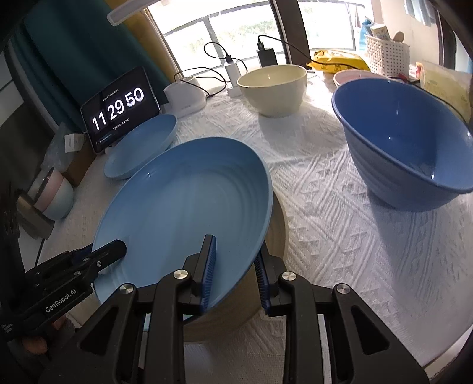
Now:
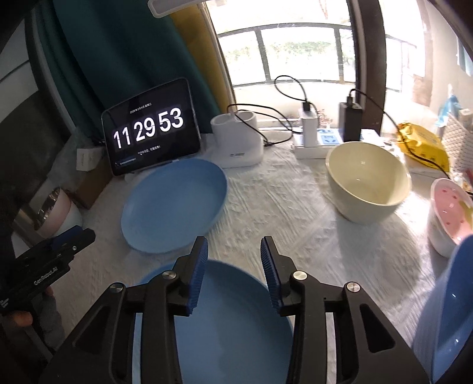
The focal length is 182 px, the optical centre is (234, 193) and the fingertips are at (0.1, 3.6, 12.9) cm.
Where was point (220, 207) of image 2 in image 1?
[170, 133]
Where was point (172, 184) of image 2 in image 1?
[140, 138]
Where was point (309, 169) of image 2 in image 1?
[239, 100]
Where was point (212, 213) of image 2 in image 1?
[164, 138]
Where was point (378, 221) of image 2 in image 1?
[294, 111]
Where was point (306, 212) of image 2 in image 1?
[235, 121]
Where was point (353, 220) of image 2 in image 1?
[270, 114]
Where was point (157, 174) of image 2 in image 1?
[128, 136]
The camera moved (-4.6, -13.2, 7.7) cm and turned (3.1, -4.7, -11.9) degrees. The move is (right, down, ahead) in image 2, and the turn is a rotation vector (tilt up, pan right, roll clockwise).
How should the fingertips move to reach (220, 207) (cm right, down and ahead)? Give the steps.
Same point in image 1: (170, 133)
Lens distortion: too large to triangulate
Depth by eye ≈ 24.5 cm
Right of the camera = (x - centre x) * depth / focal length = (220 - 234) * 24.5 / 182 = -1.9 cm
Down from the camera = (y - centre y) * depth / focal length = (207 - 193) * 24.5 / 182 = 1.9 cm
From the fingertips = (right, down, depth) - fingertips = (-1.9, 1.9, 24.5) - (0.1, 3.6, 12.9) = (-2.0, -1.7, 11.6) cm
Would closing now pinch that exact spot? no
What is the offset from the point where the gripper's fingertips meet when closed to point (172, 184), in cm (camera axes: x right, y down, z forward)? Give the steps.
Same point in image 1: (140, 138)
Lens distortion: too large to triangulate
Depth by eye ≈ 32.4 cm
Right of the camera ≈ -11.3 cm
Down from the camera ≈ -1.6 cm
From the fingertips = (right, down, depth) - fingertips = (-11.3, -1.6, 32.4) - (0.1, 3.6, 12.9) = (-11.4, -5.2, 19.5) cm
Would closing now pinch that exact spot? no
